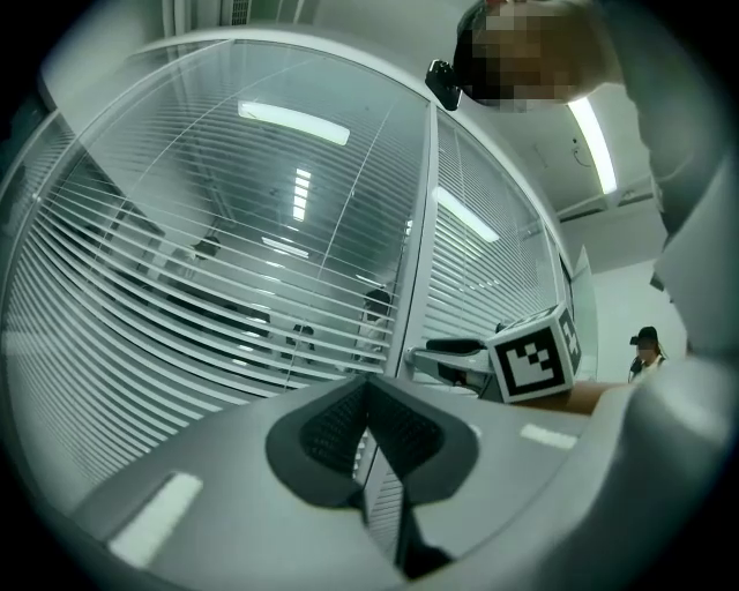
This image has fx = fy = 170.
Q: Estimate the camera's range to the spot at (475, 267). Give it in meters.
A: 0.456 m.
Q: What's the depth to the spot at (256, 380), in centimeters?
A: 20.9 cm.
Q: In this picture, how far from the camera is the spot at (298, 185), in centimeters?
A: 28.1 cm.
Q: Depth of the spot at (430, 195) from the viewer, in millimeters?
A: 378 mm.
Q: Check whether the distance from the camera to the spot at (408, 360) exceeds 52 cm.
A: Nope.
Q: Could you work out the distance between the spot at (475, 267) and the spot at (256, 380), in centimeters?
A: 56.3 cm.
